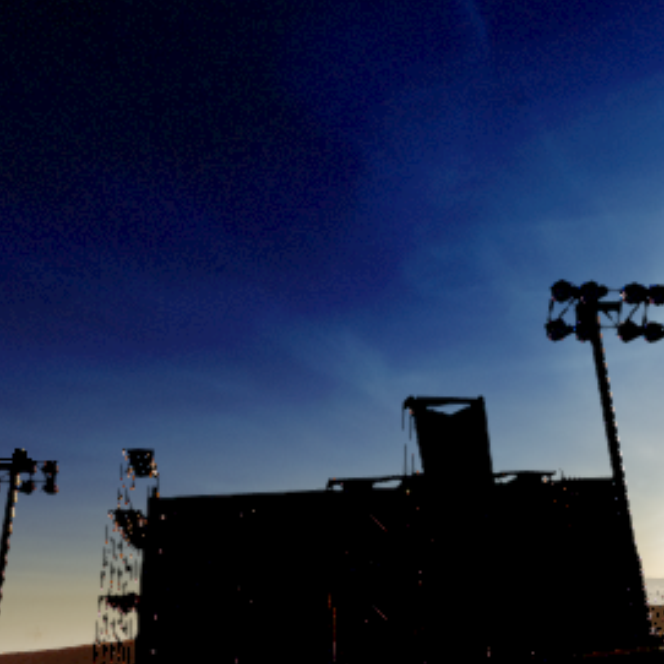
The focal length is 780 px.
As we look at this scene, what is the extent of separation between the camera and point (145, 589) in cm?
3816

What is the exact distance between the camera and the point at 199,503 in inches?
1561

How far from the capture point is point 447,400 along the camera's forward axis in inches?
1651

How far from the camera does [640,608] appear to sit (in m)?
14.4

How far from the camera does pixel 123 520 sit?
4656 cm
